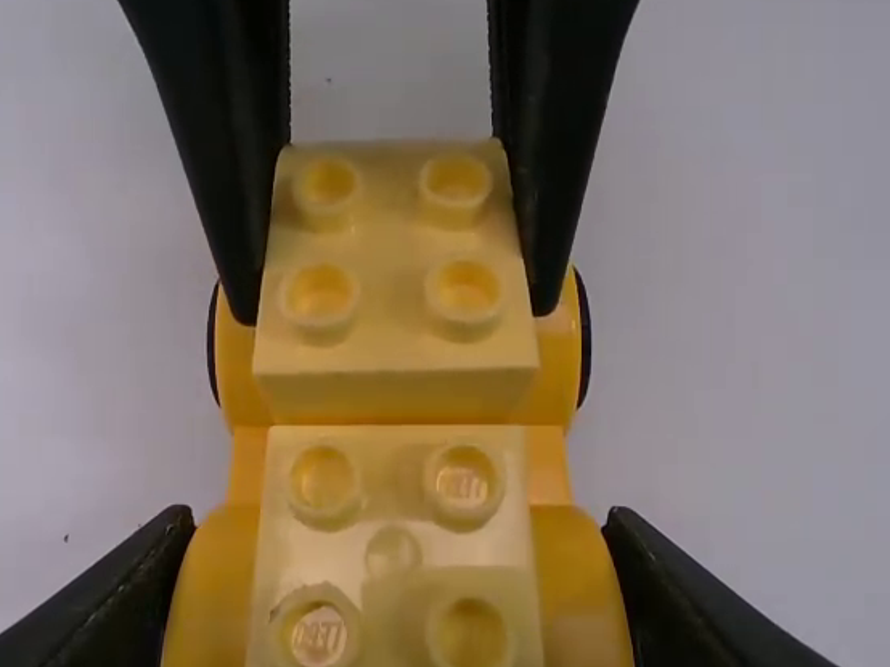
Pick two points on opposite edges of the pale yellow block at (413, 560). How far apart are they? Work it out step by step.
True size: about 3.2 cm
Endpoints: (256, 560), (534, 560)
Size in the image = 534 - 256 = 278 px
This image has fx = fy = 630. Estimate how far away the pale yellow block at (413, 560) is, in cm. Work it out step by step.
Distance from the camera = focal length * true size / size in the image = 630 * 3.2 / 278 = 7.3 cm
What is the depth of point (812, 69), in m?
0.160
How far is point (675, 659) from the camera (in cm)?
6.9
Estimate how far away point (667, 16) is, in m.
0.173
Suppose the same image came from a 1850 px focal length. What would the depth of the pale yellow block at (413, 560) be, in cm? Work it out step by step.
Distance from the camera = focal length * true size / size in the image = 1850 * 3.2 / 278 = 21.3 cm
